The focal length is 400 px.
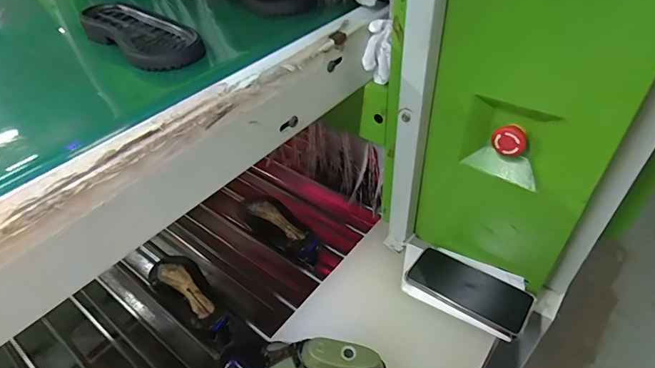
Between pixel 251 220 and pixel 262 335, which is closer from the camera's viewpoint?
pixel 262 335

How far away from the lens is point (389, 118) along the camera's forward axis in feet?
1.82

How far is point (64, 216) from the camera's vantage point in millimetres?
284

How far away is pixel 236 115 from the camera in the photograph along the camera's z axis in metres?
0.38

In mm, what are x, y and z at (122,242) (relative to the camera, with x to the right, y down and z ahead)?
(-180, 51, 350)

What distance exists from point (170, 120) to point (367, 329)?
0.42m

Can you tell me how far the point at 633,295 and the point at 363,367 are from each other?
4.613ft

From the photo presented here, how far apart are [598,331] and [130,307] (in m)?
1.43

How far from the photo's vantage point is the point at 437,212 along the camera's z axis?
0.65 m

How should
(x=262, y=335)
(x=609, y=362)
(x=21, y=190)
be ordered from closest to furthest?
(x=21, y=190) → (x=262, y=335) → (x=609, y=362)

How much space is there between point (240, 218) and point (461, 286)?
40.6 centimetres

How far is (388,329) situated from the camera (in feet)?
1.92

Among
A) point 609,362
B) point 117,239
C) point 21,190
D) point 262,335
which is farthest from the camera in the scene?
point 609,362

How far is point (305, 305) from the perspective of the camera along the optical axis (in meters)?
0.62

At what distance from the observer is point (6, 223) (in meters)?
0.26

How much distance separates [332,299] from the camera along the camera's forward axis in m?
0.61

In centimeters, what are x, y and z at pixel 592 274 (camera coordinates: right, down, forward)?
(91.5, 31.5, 138.0)

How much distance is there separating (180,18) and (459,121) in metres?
0.57

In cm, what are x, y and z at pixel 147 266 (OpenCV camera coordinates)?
(-46.7, 21.4, 103.0)

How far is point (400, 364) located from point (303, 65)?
430 millimetres

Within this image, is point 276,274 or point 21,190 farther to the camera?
point 276,274

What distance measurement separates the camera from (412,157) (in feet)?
1.76
